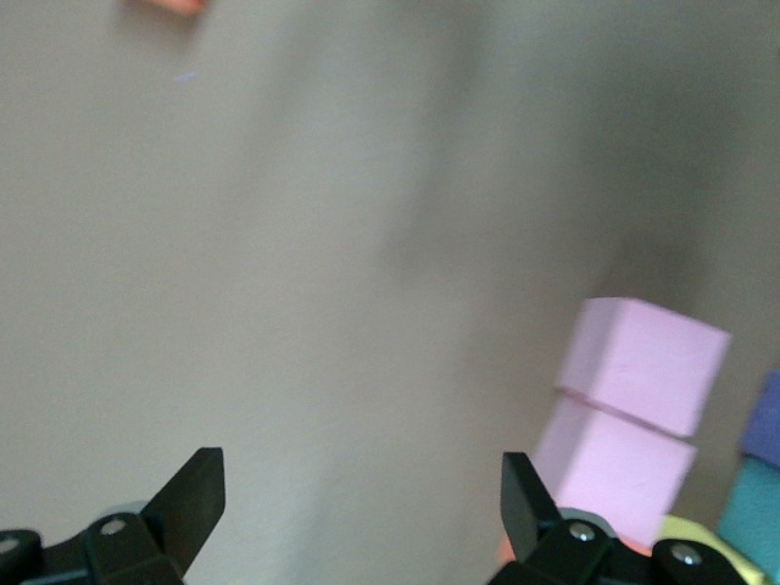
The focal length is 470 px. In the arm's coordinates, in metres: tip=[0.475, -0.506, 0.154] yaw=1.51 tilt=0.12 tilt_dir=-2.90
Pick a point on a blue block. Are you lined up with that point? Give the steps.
Blue block: pixel (748, 527)
Where the gripper would land: (388, 394)
Offset right in the image ≈ 0.233 m
Offset up in the image ≈ -0.086 m
Image right, in the arm's axes = (cos(yaw), sin(yaw)) = (cos(1.51), sin(1.51)) = (0.061, 0.998)
Image up, in the arm's axes = (-sin(yaw), cos(yaw)) = (-0.998, 0.061)
Move = offset right × image right + offset up × image up = 0.233 × (0.061, 0.998) + (-0.086) × (-0.998, 0.061) = (0.100, 0.227) m
New position = tip + move = (0.475, -0.506) + (0.100, 0.227) = (0.575, -0.279) m
Length of the move = √(0.100² + 0.227²) = 0.248 m
Lined up (within 0.02 m)? 0.248 ≥ 0.02, so no
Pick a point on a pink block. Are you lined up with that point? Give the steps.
Pink block: pixel (642, 360)
Where the gripper would land: (388, 394)
Offset right in the image ≈ 0.143 m
Offset up in the image ≈ 0.029 m
Image right, in the arm's axes = (cos(yaw), sin(yaw)) = (cos(1.51), sin(1.51)) = (0.061, 0.998)
Image up, in the arm's axes = (-sin(yaw), cos(yaw)) = (-0.998, 0.061)
Move = offset right × image right + offset up × image up = 0.143 × (0.061, 0.998) + 0.029 × (-0.998, 0.061) = (-0.020, 0.144) m
New position = tip + move = (0.475, -0.506) + (-0.020, 0.144) = (0.455, -0.362) m
Length of the move = √((-0.020)² + 0.144²) = 0.145 m
Lined up (within 0.02 m)? 0.145 ≥ 0.02, so no
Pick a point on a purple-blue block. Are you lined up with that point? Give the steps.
Purple-blue block: pixel (762, 435)
Where the gripper would land: (388, 394)
Offset right in the image ≈ 0.242 m
Offset up in the image ≈ -0.027 m
Image right, in the arm's axes = (cos(yaw), sin(yaw)) = (cos(1.51), sin(1.51)) = (0.061, 0.998)
Image up, in the arm's axes = (-sin(yaw), cos(yaw)) = (-0.998, 0.061)
Move = offset right × image right + offset up × image up = 0.242 × (0.061, 0.998) + (-0.027) × (-0.998, 0.061) = (0.042, 0.240) m
New position = tip + move = (0.475, -0.506) + (0.042, 0.240) = (0.517, -0.266) m
Length of the move = √(0.042² + 0.240²) = 0.244 m
Lined up (within 0.02 m)? 0.244 ≥ 0.02, so no
